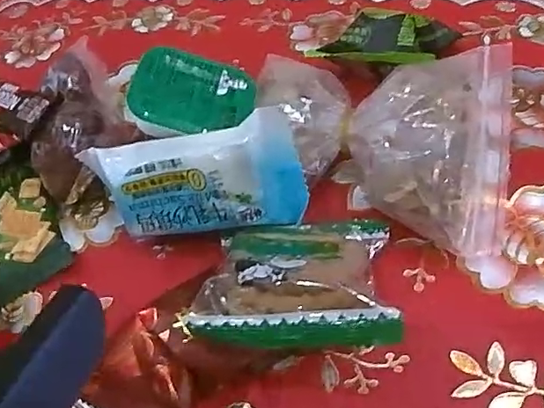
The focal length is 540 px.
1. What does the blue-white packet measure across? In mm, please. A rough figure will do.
37 mm, roughly.
